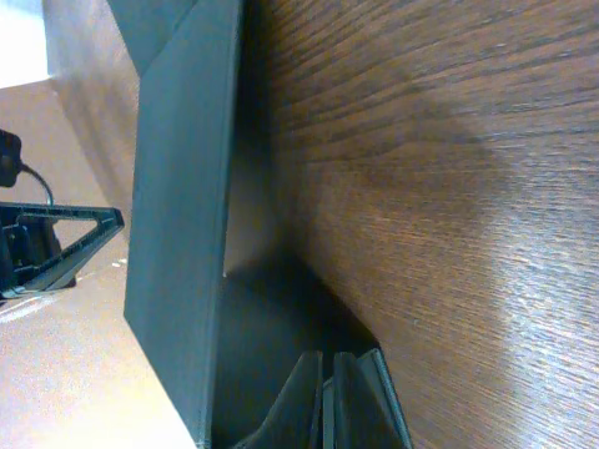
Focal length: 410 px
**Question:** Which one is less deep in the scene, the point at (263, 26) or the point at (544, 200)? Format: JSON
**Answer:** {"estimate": "point at (544, 200)"}

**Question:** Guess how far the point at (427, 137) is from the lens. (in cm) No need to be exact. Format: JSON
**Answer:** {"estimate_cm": 11}

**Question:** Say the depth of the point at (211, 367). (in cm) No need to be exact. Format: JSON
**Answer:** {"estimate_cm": 14}

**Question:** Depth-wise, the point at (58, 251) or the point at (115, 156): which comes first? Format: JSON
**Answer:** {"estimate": "point at (58, 251)"}

